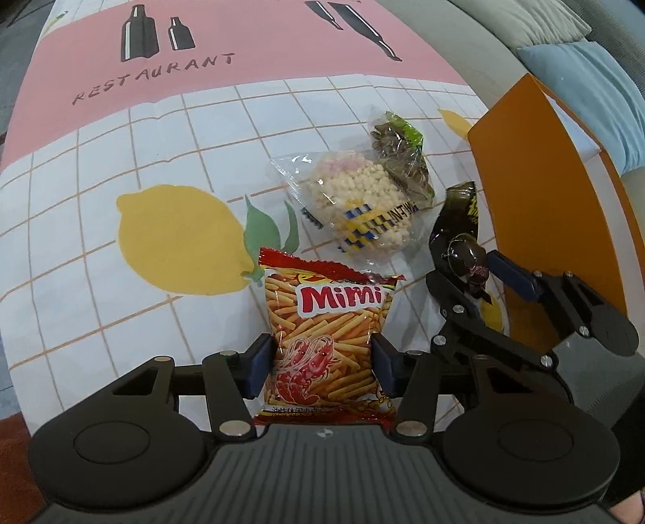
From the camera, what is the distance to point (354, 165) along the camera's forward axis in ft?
0.602

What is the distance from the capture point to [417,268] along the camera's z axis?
212mm

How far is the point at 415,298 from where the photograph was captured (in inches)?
8.02

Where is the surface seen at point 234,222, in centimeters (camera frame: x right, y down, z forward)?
(-5.6, -2.9, 18.1)

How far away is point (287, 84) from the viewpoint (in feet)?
0.774

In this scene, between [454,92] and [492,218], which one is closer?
[492,218]

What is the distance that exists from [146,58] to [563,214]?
400 millimetres

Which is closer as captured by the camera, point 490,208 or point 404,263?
point 404,263

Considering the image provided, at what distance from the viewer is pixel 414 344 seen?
0.631 ft

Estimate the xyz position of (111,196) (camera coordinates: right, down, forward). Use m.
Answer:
(-0.141, -0.048, 0.158)

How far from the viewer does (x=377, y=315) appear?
0.468ft

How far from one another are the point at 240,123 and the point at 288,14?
0.242 m

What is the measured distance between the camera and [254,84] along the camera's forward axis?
22.5 centimetres

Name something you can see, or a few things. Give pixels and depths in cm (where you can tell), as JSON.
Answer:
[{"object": "lemon-print tablecloth", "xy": [121, 141], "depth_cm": 17.1}, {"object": "orange box", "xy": [536, 181], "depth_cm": 20.5}, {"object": "green-tipped pack", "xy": [403, 149], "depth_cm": 20.1}, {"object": "dark packet", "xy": [459, 218], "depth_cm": 18.5}, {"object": "clear puffed-rice pack", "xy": [358, 202]}]

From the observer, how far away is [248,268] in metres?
0.175

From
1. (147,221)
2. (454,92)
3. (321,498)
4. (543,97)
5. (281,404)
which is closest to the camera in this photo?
(321,498)

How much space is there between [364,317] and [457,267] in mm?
91

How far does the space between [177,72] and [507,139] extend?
0.321 m
